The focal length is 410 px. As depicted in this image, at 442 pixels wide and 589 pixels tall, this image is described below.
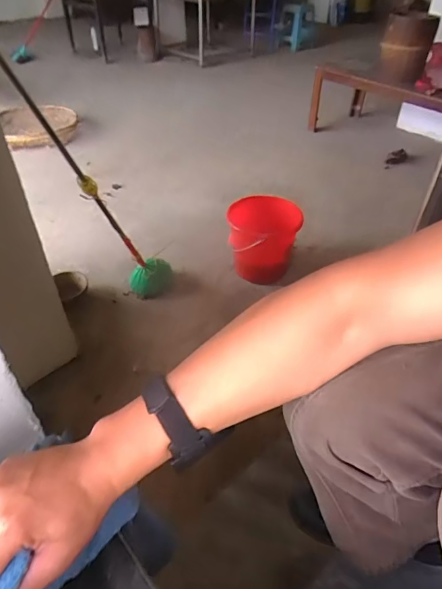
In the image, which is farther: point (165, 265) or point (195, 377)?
point (165, 265)

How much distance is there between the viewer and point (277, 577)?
823 millimetres

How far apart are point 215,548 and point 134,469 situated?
651 millimetres

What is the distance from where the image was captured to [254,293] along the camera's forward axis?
1788 mm

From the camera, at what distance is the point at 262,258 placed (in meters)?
1.657

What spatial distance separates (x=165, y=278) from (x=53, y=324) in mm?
509

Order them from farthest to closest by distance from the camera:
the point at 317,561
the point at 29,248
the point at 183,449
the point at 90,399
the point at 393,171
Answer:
the point at 393,171 → the point at 90,399 → the point at 29,248 → the point at 317,561 → the point at 183,449

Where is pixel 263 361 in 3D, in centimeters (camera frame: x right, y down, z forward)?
(3.4, 5.3, 32.2)

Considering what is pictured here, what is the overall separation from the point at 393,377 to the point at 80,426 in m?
1.262

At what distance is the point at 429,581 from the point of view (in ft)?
2.002

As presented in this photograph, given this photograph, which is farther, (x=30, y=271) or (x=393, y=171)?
(x=393, y=171)

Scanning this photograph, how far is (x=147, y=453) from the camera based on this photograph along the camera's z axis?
0.329 meters

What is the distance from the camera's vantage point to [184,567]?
826 mm

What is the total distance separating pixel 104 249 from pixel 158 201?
0.393 metres

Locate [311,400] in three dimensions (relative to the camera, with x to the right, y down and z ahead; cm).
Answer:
(7.7, 9.0, 34.7)

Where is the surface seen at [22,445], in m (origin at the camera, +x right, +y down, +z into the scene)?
(-0.210, 0.160, 0.435)

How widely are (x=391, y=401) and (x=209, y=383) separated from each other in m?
0.144

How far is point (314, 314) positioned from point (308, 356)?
0.035 meters

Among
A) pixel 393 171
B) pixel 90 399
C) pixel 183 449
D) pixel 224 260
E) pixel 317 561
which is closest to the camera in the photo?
pixel 183 449

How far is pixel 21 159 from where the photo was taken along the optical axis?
225.9cm

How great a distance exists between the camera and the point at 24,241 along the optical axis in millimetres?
1112

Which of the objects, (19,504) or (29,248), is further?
(29,248)

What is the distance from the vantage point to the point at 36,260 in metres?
1.166
